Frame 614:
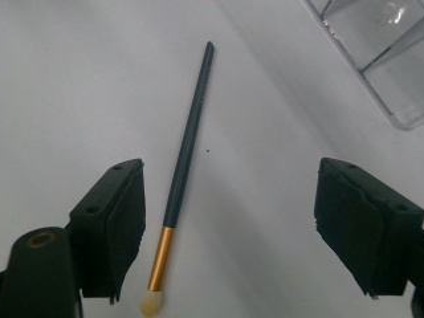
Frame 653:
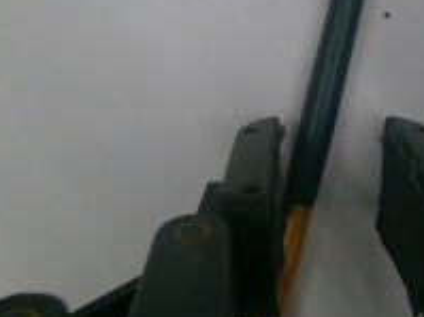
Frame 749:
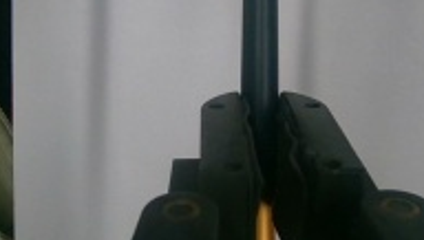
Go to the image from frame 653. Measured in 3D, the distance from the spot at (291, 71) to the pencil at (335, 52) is 0.012 metres.
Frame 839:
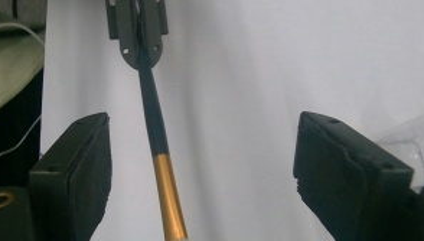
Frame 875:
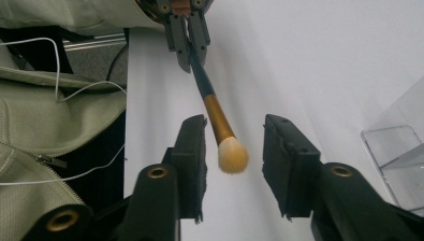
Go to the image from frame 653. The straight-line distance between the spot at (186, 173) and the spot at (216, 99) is 0.020 metres.
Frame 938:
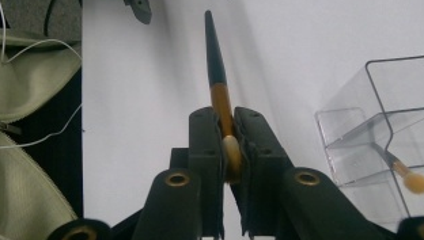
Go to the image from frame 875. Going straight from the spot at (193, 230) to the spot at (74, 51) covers 1.310 metres.
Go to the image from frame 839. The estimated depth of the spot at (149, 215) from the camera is 0.230 metres.
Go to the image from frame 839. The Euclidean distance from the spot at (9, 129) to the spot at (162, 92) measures 0.154 metres.
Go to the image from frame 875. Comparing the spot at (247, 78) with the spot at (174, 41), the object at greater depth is the spot at (247, 78).
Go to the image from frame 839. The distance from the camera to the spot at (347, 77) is 0.297 metres.
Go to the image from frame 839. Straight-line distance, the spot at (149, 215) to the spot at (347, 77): 0.211 metres.
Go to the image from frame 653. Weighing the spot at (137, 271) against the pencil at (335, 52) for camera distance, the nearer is the pencil at (335, 52).
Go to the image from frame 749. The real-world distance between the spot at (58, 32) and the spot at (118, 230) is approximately 0.095 metres.
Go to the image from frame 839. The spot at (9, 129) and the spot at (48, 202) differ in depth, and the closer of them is the spot at (48, 202).
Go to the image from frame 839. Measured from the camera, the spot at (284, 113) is 0.275 metres away.
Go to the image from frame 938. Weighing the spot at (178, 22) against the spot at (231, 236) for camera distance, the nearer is the spot at (231, 236).
